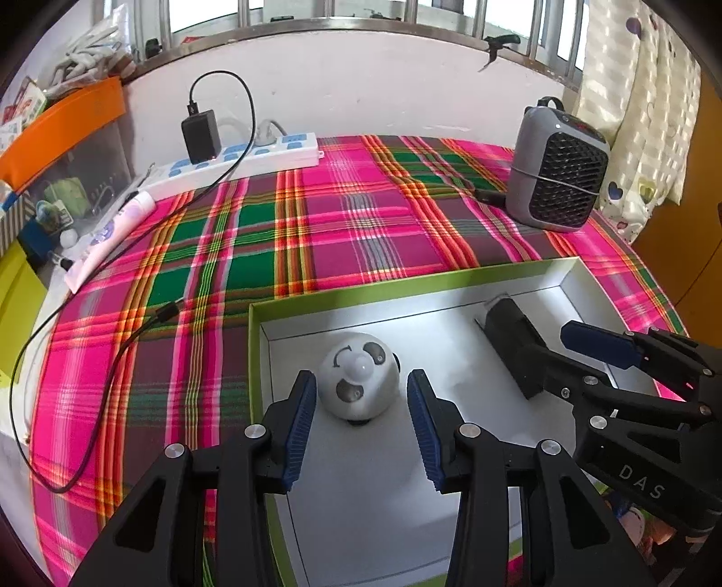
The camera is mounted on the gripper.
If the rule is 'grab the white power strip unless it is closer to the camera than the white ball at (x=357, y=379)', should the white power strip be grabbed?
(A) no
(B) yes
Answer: (B) yes
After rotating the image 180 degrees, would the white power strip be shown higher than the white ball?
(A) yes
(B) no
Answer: (B) no
